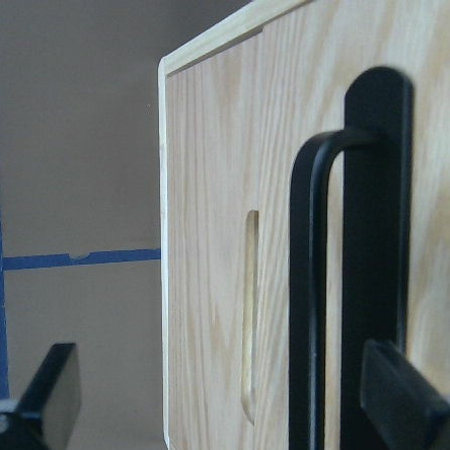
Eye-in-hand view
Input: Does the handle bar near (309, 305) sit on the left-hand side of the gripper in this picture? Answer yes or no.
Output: no
